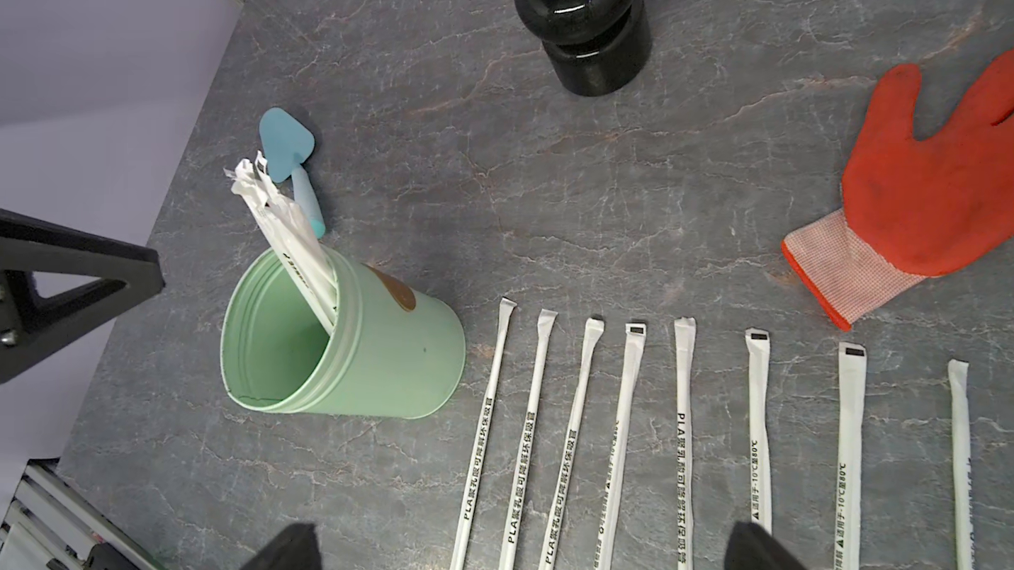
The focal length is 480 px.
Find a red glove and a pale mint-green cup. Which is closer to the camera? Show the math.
Red glove: pixel (941, 197), depth: about 30.1 cm
Pale mint-green cup: pixel (388, 365), depth: about 33.2 cm
Depths: 30.1 < 33.2
Closer to the camera: red glove
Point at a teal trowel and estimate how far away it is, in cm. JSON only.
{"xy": [284, 138], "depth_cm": 58.5}
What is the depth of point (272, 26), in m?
0.686
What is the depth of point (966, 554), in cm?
26.0
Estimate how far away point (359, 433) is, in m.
0.446
